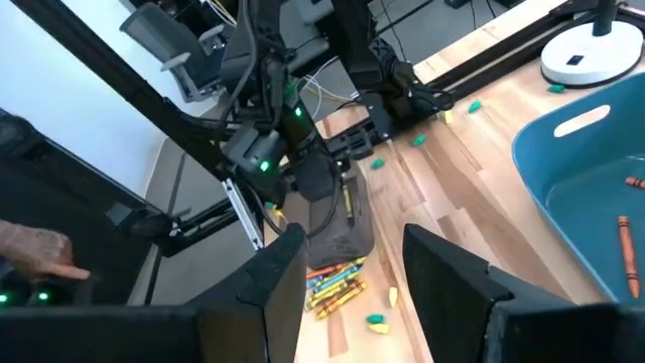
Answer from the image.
* **the teal plastic tub at (576, 165) forward distance from tips along the tool axis:** 29.9 cm
* **the yellow crayon at (357, 290) forward distance from tips along the tool axis:** 30.2 cm
* **the blue crayon at (355, 268) forward distance from tips along the tool axis:** 33.5 cm
* **the orange crayon at (623, 221) forward distance from tips along the tool axis:** 23.4 cm
* **gripper-frame vertical shift to the yellow crayon at (357, 290):** Down: 26.6 cm
* **the teal plastic tub at (576, 165) left or right of hand:** Right
* **Image vertical correction to aim the gripper at the blue crayon at (355, 268):** Down
